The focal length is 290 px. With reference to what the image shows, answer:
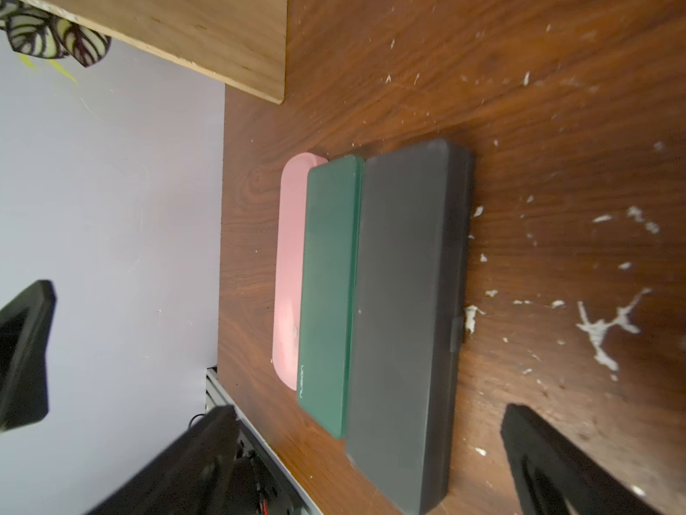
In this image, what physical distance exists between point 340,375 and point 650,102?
0.216m

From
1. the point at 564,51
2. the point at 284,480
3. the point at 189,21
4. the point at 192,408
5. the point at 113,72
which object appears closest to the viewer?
the point at 564,51

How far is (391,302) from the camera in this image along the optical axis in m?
0.180

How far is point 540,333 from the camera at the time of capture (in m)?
0.132

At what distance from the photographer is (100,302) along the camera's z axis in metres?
0.525

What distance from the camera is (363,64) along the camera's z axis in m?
0.250

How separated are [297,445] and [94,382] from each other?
445mm

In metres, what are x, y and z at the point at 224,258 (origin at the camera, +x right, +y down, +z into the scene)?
(-0.226, 0.001, 0.568)

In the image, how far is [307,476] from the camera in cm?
29.7

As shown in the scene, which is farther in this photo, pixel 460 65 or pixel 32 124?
pixel 32 124

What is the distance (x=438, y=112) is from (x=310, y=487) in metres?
0.336

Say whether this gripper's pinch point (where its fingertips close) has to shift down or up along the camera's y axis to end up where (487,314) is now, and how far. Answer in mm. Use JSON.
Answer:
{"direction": "up", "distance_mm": 22}

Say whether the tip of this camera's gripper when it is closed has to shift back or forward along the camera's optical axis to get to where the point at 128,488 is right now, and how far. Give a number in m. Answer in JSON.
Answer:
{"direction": "back", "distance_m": 0.033}

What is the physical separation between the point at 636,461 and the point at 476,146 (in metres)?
0.150

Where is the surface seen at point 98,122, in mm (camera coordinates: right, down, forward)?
(-408, -211, 507)

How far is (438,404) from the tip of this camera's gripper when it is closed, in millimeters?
81

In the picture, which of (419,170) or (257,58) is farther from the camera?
(257,58)

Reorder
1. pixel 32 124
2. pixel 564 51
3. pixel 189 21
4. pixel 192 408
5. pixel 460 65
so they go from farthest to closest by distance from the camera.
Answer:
pixel 192 408
pixel 32 124
pixel 189 21
pixel 460 65
pixel 564 51

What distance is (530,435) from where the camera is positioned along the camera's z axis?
0.077 m

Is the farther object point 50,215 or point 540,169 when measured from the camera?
point 50,215

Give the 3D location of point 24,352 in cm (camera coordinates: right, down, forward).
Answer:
(-18.4, 5.1, 17.7)

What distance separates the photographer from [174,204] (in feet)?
1.891

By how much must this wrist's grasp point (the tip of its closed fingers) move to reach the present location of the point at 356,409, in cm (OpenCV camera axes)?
(-0.1, 4.9, 10.9)

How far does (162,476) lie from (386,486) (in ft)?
0.507

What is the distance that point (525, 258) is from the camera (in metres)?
0.139

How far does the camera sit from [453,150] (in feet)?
0.495

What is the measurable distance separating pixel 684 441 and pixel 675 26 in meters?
0.142
